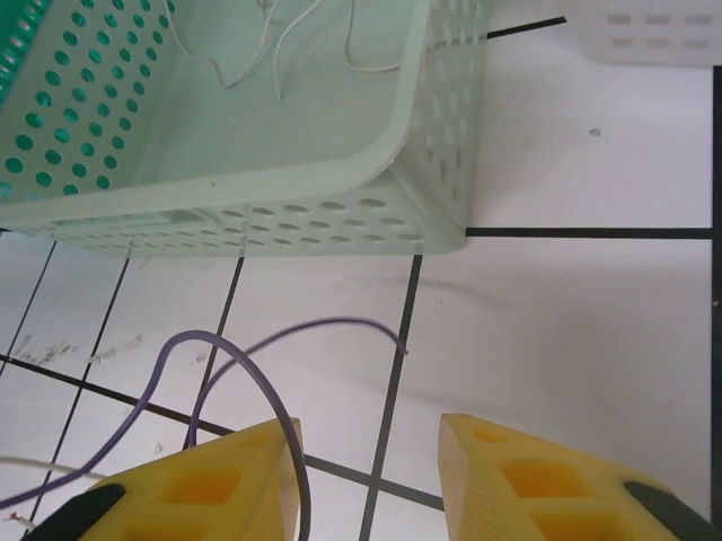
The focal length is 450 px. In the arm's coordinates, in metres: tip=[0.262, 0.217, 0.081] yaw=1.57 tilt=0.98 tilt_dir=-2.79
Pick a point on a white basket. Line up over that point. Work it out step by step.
White basket: pixel (621, 30)
Going straight down, the gripper lands at: (469, 453)
Error right in the picture: about 0.075 m
Error up in the picture: about 0.125 m
Picture right, in the arm's axes = (cos(yaw), sin(yaw)) = (cos(1.57), sin(1.57)) = (0.001, 1.000)
Picture up, in the arm's axes = (-sin(yaw), cos(yaw)) = (-1.000, 0.001)
Move = error right * picture right + error up * picture up = 0.075 * (0.001, 1.000) + 0.125 * (-1.000, 0.001) = (-0.125, 0.075) m
Goal = tip + move = (0.262, 0.217) + (-0.125, 0.075) = (0.137, 0.292) m
Distance to move = sqrt((-0.125)^2 + 0.075^2) = 0.146 m
Lined up already (within 0.02 m)? 0.146 >= 0.02, so no
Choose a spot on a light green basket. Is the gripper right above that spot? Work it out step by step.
Light green basket: pixel (174, 163)
Going straight down, the gripper lands at: (469, 453)
Error right in the picture: about -0.171 m
Error up in the picture: about 0.181 m
Picture right, in the arm's axes = (cos(yaw), sin(yaw)) = (cos(1.57), sin(1.57)) = (0.001, 1.000)
Picture up, in the arm's axes = (-sin(yaw), cos(yaw)) = (-1.000, 0.001)
Move = error right * picture right + error up * picture up = -0.171 * (0.001, 1.000) + 0.181 * (-1.000, 0.001) = (-0.181, -0.171) m
Goal = tip + move = (0.262, 0.217) + (-0.181, -0.171) = (0.081, 0.046) m
Distance to move = sqrt((-0.181)^2 + (-0.171)^2) = 0.249 m
Lined up (within 0.02 m)? 0.249 >= 0.02, so no
